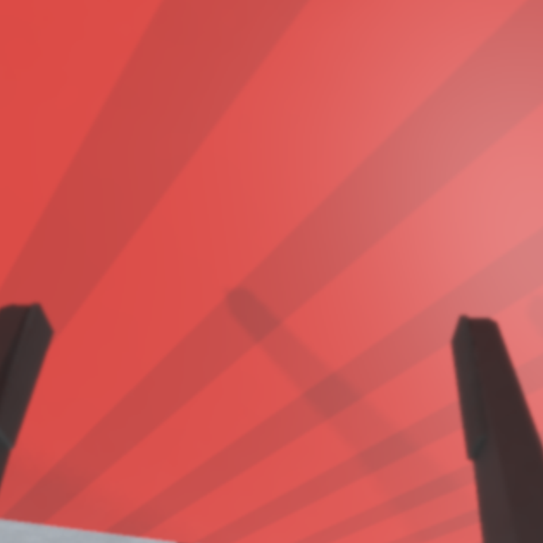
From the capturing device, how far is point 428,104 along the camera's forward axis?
0.415 ft

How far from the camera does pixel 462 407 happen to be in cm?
10.2

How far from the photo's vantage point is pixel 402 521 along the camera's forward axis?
0.351 m

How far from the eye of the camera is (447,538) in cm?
38.1

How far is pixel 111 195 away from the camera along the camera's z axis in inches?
5.85

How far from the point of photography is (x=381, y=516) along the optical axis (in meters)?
0.343

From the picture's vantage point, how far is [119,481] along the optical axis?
294 mm
